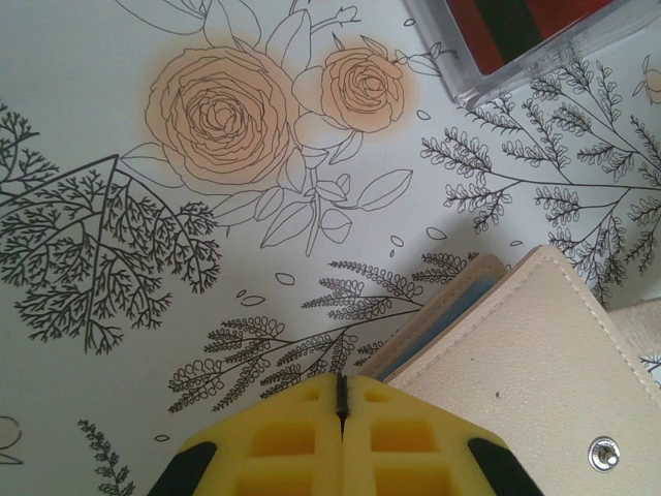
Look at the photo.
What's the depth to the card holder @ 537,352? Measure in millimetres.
approximately 102 mm
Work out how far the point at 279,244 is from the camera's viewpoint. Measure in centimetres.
approximately 10.9 cm
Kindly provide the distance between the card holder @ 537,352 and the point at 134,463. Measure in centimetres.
approximately 10.3 cm
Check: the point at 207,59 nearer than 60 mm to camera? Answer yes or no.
no
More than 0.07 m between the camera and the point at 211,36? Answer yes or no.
yes
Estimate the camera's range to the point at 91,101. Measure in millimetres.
approximately 99 mm
